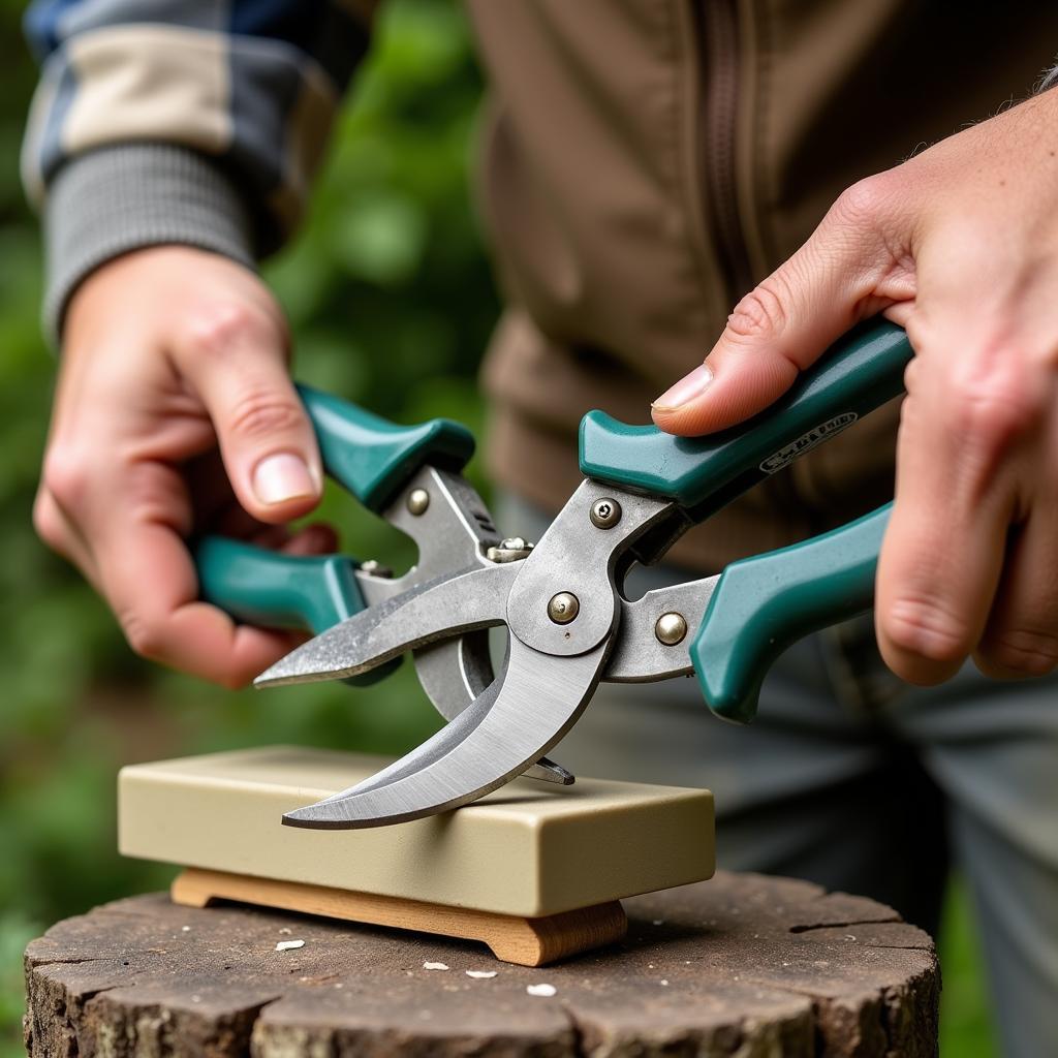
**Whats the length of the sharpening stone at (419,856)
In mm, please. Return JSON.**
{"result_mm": 190}

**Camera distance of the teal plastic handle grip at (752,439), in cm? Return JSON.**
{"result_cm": 65.5}

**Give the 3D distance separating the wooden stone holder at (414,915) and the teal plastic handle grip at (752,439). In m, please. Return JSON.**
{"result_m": 0.187}

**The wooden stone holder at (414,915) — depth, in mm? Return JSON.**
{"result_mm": 692}

